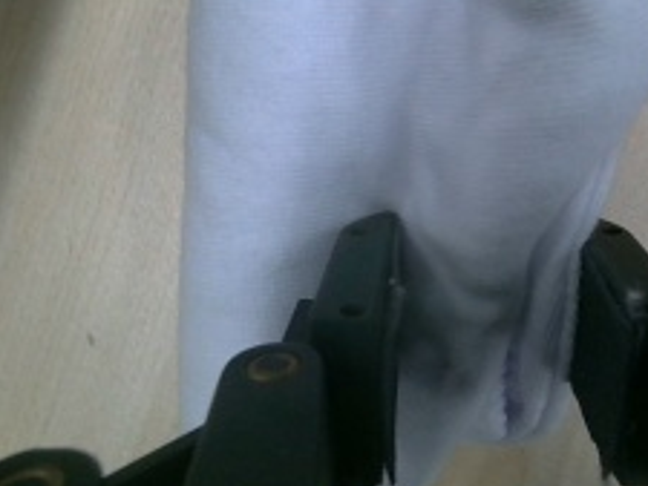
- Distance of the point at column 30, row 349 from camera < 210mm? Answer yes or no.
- yes
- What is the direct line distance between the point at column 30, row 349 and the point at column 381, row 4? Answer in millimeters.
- About 95mm, straight-line.
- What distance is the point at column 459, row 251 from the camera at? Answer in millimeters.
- It's about 97mm away.
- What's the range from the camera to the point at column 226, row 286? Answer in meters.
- The camera is 0.11m from the point at column 226, row 286.
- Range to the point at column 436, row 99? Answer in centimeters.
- The point at column 436, row 99 sits about 10cm away.
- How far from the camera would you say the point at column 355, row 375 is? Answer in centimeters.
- 7cm or so.
